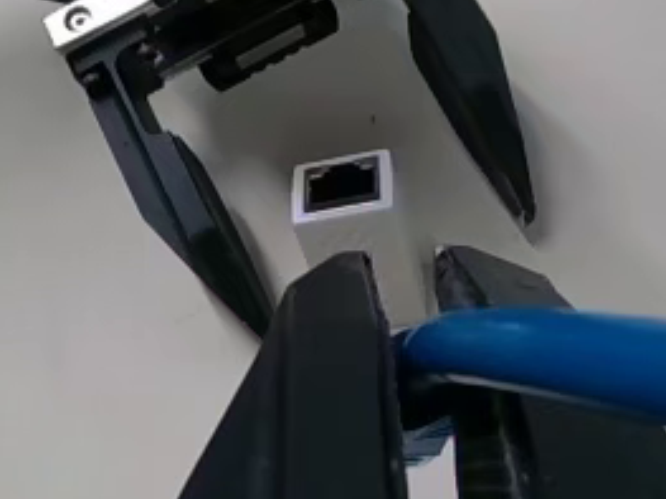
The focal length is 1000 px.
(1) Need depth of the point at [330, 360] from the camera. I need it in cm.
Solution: Roughly 7.5 centimetres.
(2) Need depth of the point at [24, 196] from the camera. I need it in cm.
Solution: Roughly 26.7 centimetres.
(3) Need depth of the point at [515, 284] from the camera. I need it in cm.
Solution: Roughly 8.6 centimetres.
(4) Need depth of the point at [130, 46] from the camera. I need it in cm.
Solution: Roughly 21.6 centimetres.
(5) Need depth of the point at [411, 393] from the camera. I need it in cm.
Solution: Roughly 8.2 centimetres.
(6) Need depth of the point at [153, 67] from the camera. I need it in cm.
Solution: Roughly 22.0 centimetres.
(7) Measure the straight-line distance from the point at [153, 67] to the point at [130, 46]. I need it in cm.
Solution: Roughly 0.7 centimetres.
